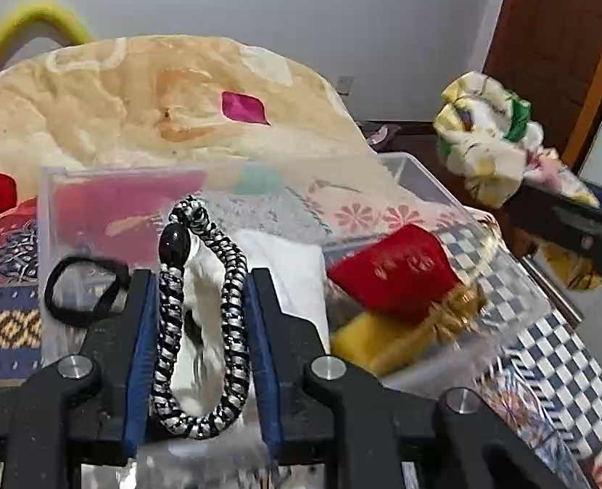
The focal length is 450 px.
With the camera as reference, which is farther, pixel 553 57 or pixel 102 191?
pixel 553 57

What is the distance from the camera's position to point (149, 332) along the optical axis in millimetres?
97

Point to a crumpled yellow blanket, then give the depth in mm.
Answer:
(146, 107), 672 mm

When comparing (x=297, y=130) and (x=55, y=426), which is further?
(x=297, y=130)

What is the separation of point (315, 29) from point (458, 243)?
1613 millimetres

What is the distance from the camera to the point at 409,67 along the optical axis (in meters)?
2.042

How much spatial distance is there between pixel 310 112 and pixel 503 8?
1.836 metres

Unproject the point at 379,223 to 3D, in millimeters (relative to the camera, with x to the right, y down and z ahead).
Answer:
(63, -16, 353)

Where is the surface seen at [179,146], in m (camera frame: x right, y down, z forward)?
(-0.180, -0.146, 0.635)

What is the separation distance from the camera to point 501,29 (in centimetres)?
200.4

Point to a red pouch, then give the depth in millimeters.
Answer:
[399, 276], 252 millimeters

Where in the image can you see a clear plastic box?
(88, 180)

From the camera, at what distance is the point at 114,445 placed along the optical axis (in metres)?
0.067

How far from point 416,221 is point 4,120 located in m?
0.602

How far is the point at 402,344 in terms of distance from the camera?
0.765 feet

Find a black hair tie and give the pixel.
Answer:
[88, 288]

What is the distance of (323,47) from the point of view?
1734 millimetres

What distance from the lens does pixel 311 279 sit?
0.700ft

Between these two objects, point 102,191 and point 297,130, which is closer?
point 102,191

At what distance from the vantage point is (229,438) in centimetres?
14.1

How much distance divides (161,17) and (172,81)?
33.30 inches
